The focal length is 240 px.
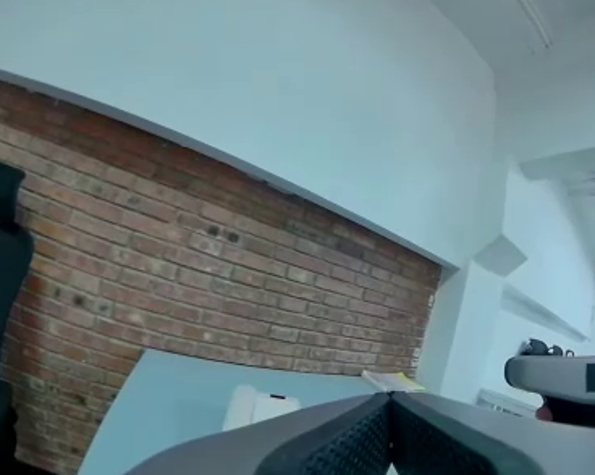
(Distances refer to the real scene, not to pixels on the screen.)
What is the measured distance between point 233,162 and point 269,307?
0.523 meters

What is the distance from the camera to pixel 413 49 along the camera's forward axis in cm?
109.2

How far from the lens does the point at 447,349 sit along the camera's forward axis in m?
0.967

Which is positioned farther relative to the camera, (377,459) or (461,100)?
(461,100)

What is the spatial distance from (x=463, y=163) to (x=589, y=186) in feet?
7.545

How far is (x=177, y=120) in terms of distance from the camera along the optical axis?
2.475 ft

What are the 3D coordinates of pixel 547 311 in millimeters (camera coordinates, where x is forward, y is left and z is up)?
(1473, -2373, -669)

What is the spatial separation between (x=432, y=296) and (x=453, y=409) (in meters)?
1.324

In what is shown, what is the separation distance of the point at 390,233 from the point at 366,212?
0.496ft

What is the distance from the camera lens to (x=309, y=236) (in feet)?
3.276

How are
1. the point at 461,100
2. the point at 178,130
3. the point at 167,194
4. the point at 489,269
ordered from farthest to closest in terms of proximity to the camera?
the point at 461,100
the point at 489,269
the point at 167,194
the point at 178,130

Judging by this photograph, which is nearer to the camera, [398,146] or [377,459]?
[377,459]

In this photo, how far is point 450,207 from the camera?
3.529 feet

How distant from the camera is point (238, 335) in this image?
2.897 feet

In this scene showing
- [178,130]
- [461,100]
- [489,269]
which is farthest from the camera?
[461,100]

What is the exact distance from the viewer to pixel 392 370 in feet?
3.468

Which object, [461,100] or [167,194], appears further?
[461,100]

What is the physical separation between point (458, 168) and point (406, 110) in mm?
428

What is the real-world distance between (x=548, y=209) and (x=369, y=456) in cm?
280.9

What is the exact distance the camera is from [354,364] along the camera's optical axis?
3.285ft

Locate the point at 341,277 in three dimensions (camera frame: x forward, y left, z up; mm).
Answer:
(1026, -184, -168)

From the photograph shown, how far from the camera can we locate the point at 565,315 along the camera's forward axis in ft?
5.364

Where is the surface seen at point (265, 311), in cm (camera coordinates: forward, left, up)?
(92.1, 12.6, -27.0)
